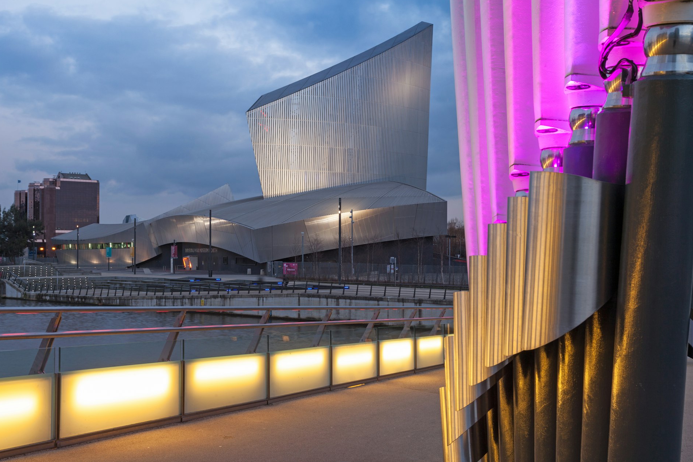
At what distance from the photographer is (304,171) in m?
76.5

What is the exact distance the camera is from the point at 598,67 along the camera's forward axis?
96.7 inches

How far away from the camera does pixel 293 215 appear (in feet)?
200

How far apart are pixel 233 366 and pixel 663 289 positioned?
5591mm

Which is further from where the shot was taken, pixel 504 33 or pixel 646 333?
pixel 504 33

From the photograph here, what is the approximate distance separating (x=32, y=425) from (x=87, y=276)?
6064 centimetres

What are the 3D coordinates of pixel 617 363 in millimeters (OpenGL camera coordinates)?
(891, -437, -2006)

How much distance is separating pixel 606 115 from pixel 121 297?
39.6 meters

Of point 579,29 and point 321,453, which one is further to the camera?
point 321,453

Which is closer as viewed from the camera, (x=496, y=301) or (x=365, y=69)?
(x=496, y=301)

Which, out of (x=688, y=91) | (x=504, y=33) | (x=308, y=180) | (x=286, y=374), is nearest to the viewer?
(x=688, y=91)

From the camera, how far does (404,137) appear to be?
79.7 metres

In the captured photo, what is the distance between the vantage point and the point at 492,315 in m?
2.59

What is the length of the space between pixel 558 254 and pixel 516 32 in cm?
139

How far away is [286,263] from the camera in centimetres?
5025

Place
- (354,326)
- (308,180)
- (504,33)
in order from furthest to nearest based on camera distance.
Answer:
(308,180) → (354,326) → (504,33)

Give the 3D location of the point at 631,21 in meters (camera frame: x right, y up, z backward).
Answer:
(1.02, 0.75, -2.18)

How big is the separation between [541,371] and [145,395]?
179 inches

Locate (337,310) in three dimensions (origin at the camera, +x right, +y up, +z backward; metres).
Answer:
(-0.17, -1.57, -11.98)

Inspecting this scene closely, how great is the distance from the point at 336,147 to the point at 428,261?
20.7 meters

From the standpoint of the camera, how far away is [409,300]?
2996 centimetres

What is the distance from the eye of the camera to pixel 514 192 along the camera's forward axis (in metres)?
3.30

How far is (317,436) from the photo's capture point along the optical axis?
5.78 meters
